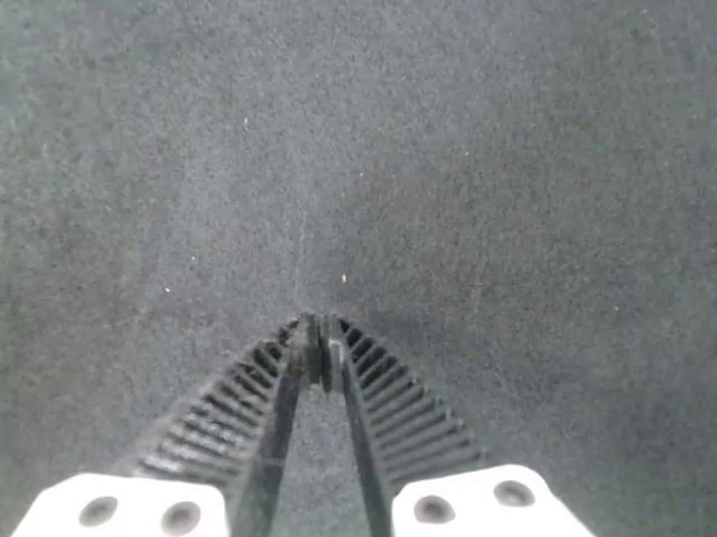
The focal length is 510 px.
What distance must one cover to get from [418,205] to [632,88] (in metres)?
0.06

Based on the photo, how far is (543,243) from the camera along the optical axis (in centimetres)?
12.8

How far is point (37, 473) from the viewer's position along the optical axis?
0.474 feet

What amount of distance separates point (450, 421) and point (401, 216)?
5.7 cm

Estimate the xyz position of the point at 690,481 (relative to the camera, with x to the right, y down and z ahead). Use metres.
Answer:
(0.087, 0.057, 0.130)

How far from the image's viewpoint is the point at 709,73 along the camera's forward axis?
12.2 centimetres

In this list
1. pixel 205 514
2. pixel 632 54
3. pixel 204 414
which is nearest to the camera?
pixel 205 514

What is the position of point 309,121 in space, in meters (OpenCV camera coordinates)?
(-0.011, -0.036, 0.131)

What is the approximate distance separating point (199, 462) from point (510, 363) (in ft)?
0.27

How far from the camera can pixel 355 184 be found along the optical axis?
131mm

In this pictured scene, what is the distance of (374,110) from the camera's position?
0.13m

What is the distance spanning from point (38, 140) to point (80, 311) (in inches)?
1.87

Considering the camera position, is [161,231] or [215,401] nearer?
[215,401]

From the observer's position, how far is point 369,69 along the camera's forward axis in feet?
0.42

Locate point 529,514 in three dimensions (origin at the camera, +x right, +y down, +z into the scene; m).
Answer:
(0.025, 0.035, 0.071)

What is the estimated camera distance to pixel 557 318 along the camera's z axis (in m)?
0.13

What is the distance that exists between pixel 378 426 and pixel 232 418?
0.03 m

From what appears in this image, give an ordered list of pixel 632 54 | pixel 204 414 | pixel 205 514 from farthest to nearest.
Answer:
pixel 632 54
pixel 204 414
pixel 205 514

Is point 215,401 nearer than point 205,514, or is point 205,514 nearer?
point 205,514

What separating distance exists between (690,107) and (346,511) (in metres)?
0.13

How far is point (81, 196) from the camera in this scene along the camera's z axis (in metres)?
0.14

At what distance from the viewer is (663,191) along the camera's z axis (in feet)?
0.41
